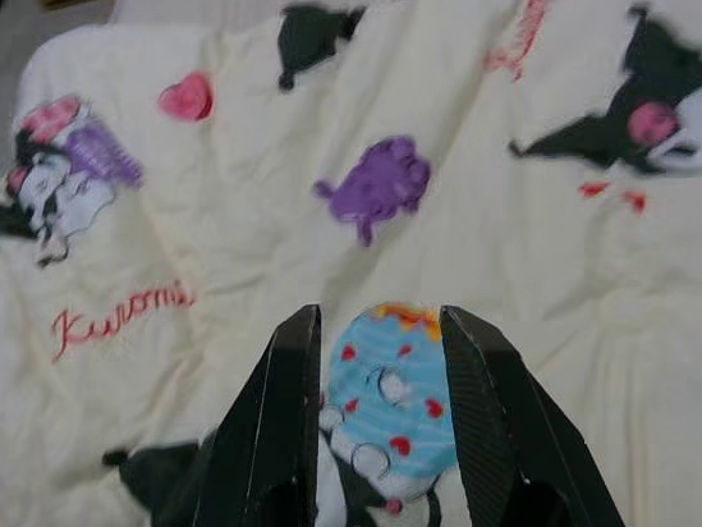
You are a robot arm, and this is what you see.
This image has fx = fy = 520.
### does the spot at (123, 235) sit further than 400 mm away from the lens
Yes.

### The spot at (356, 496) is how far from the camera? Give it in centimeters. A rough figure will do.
34 cm.

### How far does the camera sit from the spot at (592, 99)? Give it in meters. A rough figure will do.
0.49 m.

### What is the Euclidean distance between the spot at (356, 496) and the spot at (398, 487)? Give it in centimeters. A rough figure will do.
3 cm.

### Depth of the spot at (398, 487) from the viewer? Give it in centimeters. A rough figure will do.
34 cm.

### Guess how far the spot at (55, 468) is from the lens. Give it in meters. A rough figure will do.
0.40 m.

